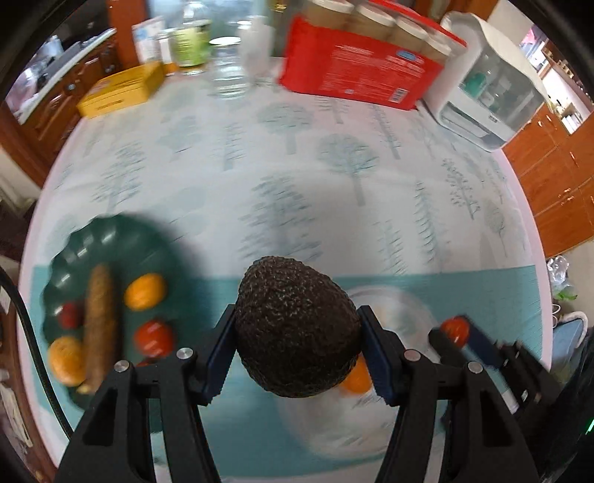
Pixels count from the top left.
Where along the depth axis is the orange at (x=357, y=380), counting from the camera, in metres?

It's roughly 0.175 metres from the lens.

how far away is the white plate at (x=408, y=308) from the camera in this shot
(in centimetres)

Approximately 23.8 centimetres.

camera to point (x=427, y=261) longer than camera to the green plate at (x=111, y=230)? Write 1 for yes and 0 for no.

1

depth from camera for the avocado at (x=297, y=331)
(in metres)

0.086 metres, roughly.

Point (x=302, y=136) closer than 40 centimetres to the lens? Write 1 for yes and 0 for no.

1

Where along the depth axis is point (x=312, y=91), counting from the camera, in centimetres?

32.7 centimetres, roughly.

